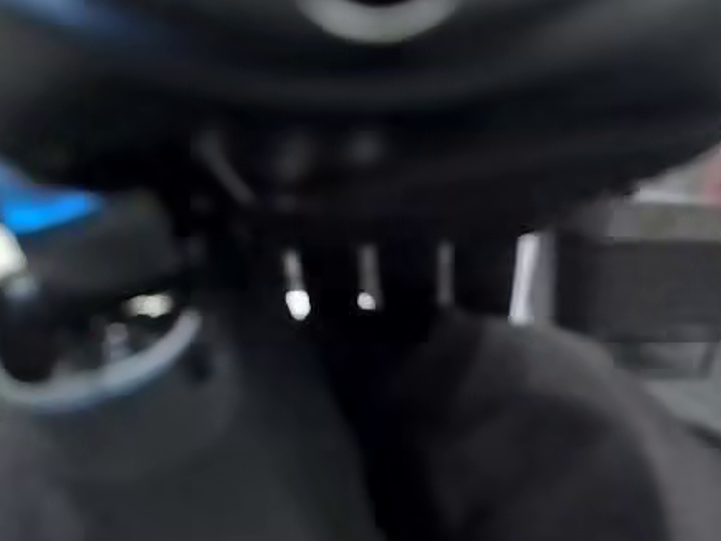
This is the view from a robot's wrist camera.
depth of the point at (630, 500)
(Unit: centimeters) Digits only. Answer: 7.2
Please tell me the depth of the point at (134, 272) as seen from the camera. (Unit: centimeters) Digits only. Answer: 6.4
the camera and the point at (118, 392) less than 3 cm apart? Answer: no
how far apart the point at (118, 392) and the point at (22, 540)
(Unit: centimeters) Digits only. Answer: 3.8
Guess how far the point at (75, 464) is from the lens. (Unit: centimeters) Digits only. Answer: 6.1
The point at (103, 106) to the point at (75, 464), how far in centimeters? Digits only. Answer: 4.1
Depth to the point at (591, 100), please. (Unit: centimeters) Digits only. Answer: 5.5
